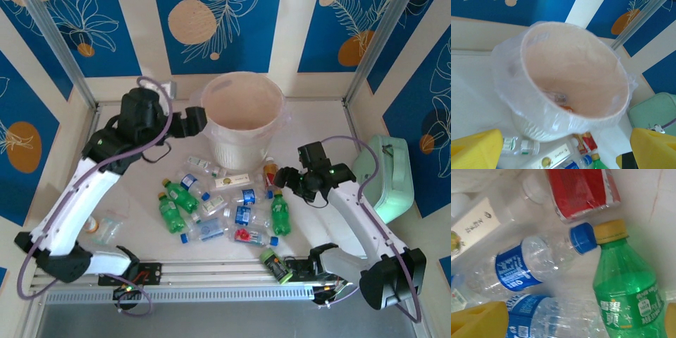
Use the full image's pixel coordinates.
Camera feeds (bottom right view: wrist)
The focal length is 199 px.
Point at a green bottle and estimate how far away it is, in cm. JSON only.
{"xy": [628, 296], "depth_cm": 16.4}
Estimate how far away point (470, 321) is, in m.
0.071
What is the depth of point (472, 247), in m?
0.231
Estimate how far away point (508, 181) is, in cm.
21.6
